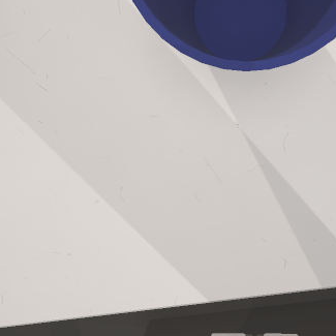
pixel (209,266) observed depth (cm):
25.3
pixel (113,32) distance from viewpoint (cm):
24.2
estimated depth of pixel (272,221) (cm):
24.3
